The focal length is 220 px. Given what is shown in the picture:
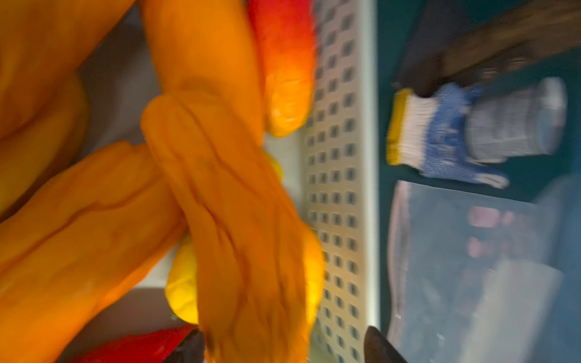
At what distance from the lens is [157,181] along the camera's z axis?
11.4 centimetres

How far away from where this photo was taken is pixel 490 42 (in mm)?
234

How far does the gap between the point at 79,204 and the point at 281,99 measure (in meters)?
0.123

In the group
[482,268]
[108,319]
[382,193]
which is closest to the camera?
[108,319]

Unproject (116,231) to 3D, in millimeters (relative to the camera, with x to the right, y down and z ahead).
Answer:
(-84, 23, 103)

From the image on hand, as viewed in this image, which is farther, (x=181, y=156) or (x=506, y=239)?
(x=506, y=239)

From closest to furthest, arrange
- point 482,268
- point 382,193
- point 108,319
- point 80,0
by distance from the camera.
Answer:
point 80,0
point 108,319
point 382,193
point 482,268

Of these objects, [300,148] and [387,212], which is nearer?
[300,148]

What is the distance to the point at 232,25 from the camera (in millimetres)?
118

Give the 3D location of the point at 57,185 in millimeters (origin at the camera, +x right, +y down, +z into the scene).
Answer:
(-111, 2, 104)

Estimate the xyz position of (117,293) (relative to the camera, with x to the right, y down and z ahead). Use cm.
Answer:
(-8.8, 5.3, 10.6)

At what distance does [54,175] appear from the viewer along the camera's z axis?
0.386 feet

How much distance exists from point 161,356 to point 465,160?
340mm

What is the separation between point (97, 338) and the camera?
0.443 feet

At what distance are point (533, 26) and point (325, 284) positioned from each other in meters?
0.265

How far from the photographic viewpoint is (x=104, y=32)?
0.345ft

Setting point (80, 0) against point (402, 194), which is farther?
point (402, 194)

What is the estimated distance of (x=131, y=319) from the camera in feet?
0.468

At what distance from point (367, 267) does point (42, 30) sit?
0.598ft

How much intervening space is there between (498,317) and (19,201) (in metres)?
0.528

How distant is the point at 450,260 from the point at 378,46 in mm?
248

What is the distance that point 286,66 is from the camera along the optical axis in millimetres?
152

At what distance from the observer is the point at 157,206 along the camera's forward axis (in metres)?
0.113
